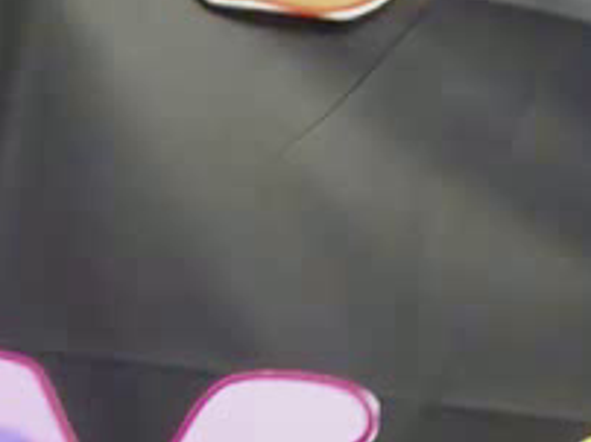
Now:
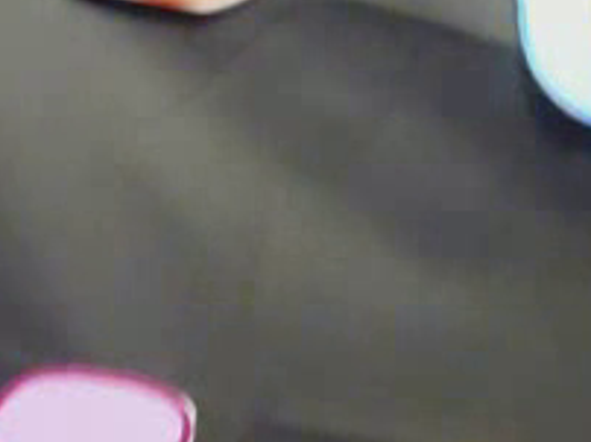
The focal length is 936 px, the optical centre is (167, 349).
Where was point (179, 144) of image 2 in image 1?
[339, 151]
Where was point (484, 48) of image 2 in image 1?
out of view
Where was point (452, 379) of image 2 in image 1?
out of view
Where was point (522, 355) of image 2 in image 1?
out of view
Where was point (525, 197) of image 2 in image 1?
out of view
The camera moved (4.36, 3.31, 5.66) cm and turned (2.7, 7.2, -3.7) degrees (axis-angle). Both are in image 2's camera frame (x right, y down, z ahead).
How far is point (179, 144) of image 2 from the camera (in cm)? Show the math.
Match in image 1: (339, 151)
Lens distortion: too large to triangulate
Estimated depth ≈ 64.9 cm
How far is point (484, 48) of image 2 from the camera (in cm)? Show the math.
Match in image 1: out of view, so can't triangulate
Estimated depth ≈ 71.8 cm
